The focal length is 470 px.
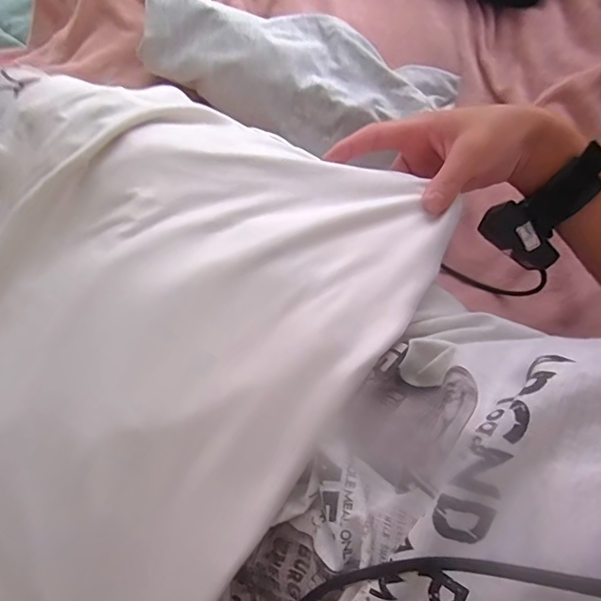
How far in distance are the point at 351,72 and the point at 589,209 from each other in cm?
26.9

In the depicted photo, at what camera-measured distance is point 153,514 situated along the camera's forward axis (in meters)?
0.274

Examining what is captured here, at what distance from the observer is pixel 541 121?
405 mm

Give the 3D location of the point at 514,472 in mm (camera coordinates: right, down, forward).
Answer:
(96, 79, 204)

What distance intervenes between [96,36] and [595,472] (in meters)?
0.589

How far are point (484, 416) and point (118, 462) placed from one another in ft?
0.722

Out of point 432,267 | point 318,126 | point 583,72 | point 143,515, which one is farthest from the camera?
point 583,72

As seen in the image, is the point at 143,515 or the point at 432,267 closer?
the point at 143,515

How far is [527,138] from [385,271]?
0.168 metres

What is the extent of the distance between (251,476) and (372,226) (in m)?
0.200

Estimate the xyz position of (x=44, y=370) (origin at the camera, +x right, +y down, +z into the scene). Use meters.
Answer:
(-0.173, 0.049, 0.311)

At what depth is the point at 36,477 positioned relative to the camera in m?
0.295

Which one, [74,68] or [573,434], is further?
[74,68]

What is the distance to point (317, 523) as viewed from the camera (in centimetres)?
27.4

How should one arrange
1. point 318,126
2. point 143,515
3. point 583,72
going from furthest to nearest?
point 583,72 > point 318,126 > point 143,515

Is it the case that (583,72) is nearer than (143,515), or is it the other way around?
(143,515)

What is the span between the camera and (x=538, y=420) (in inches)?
8.15

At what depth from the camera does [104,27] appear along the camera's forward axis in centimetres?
53.6

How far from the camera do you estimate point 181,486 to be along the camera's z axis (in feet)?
0.903

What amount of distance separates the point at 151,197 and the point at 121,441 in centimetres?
17.1

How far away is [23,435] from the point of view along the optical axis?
303 mm

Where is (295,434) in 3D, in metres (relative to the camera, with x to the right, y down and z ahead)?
(-0.004, 0.085, 0.284)

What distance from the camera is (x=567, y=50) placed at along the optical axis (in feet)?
1.933
